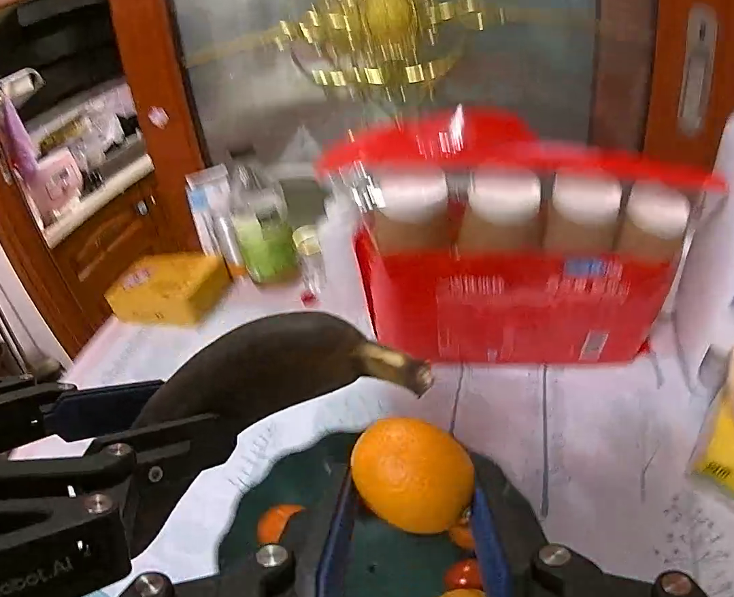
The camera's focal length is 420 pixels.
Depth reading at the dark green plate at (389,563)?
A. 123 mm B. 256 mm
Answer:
B
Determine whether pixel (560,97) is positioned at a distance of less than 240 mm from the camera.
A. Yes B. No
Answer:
B
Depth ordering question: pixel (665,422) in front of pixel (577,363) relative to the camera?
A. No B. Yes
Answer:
B
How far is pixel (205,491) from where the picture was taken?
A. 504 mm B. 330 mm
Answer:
B
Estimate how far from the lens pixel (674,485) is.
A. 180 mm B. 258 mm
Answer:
B
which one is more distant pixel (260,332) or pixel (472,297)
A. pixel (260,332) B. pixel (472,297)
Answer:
B
